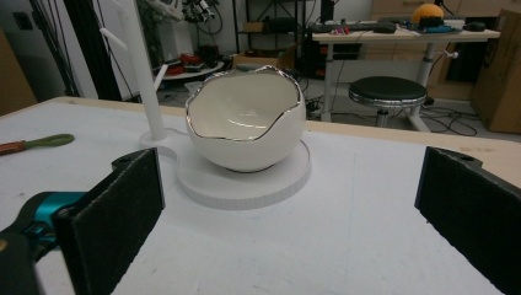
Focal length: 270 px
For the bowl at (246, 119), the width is 4.8in.
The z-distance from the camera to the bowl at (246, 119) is 13.2in.
